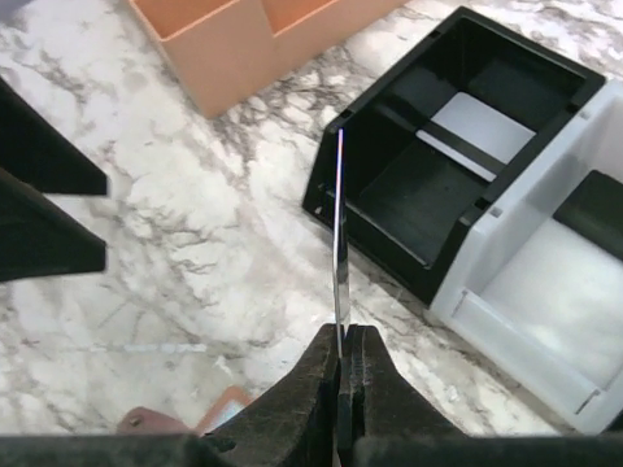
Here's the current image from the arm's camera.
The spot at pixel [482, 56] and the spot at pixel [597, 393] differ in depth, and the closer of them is the spot at pixel [597, 393].
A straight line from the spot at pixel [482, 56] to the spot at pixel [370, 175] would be 12.1 centimetres long.
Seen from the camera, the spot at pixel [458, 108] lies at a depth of 44.4 centimetres.
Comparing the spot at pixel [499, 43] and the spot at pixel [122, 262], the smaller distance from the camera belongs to the spot at pixel [499, 43].
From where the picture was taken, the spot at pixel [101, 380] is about 41.0 centimetres away.
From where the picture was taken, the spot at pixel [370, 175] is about 43.0 centimetres away.
